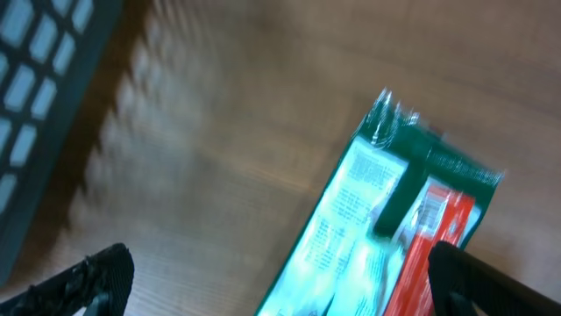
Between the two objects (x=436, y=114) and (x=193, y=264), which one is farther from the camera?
(x=436, y=114)

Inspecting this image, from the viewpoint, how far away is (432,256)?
8.7cm

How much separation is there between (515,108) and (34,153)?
0.432m

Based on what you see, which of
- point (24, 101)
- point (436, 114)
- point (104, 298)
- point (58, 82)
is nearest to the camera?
point (104, 298)

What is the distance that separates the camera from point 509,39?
0.918 ft

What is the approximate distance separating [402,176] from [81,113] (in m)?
0.295

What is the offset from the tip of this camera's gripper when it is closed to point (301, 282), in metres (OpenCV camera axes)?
(0.016, 0.064, 0.132)

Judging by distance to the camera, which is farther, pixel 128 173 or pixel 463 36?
pixel 463 36

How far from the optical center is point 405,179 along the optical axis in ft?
0.805

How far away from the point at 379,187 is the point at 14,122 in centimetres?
28.0

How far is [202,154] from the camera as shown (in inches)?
10.14

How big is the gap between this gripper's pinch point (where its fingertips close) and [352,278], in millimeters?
143

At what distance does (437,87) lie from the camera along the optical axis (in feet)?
0.891

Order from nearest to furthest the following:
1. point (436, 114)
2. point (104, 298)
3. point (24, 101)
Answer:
1. point (104, 298)
2. point (24, 101)
3. point (436, 114)

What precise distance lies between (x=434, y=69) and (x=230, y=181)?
0.221 metres

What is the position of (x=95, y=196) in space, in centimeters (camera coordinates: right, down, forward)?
(-16.6, 3.2, 25.1)

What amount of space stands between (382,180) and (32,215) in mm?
306

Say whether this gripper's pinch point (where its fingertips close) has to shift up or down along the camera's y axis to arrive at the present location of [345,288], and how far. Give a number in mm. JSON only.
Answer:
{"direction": "down", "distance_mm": 65}

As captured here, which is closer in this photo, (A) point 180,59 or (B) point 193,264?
(B) point 193,264

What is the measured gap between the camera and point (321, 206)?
9.39 inches

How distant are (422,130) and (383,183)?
0.064 metres

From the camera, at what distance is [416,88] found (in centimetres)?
27.1

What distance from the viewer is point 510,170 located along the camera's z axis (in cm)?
26.4

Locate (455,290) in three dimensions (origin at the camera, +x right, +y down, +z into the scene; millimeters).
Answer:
(45, 34, 74)

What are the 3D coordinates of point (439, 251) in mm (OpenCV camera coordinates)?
(46, 27, 83)

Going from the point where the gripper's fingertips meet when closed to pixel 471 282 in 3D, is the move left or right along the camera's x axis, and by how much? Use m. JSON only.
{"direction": "right", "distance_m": 0.048}

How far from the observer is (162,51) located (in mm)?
269
